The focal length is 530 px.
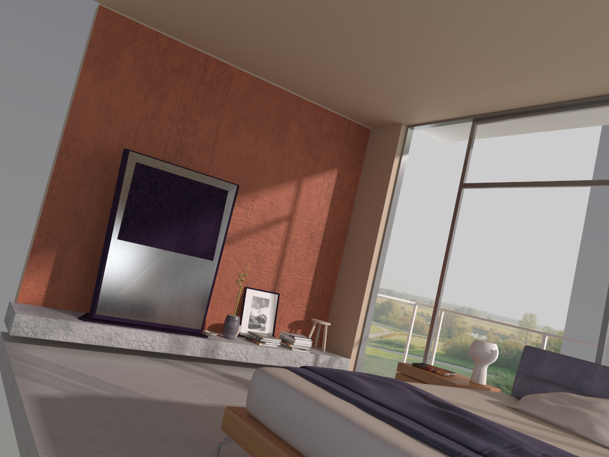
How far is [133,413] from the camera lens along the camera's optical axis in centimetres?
334

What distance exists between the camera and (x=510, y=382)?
21980 millimetres

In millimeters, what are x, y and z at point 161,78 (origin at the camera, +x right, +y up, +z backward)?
(-1454, 1520, -5360)

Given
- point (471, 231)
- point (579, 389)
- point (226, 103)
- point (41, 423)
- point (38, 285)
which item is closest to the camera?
point (41, 423)

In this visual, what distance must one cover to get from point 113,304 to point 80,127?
5.57 feet

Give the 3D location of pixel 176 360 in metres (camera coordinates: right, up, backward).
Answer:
(-1.25, -1.30, -5.17)

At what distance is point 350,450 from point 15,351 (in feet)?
10.5

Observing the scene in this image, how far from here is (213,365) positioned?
5344 mm

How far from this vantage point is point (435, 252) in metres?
22.9

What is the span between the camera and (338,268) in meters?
6.72

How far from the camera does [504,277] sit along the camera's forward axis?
22.5 metres

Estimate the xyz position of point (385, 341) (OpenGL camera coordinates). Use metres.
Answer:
(3.46, -4.84, -22.64)

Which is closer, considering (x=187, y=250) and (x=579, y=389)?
(x=579, y=389)

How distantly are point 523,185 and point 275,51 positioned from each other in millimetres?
2705

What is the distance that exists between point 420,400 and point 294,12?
10.4 ft

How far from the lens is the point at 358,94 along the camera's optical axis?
228 inches

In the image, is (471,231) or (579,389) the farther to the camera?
(471,231)

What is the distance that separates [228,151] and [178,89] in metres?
0.83

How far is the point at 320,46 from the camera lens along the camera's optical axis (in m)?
4.82

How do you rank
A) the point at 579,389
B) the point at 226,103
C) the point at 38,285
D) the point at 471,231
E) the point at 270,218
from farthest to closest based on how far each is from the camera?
the point at 471,231
the point at 270,218
the point at 226,103
the point at 38,285
the point at 579,389

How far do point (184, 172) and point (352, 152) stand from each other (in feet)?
8.02

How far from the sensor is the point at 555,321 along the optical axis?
72.5 ft

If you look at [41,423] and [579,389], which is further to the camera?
[579,389]
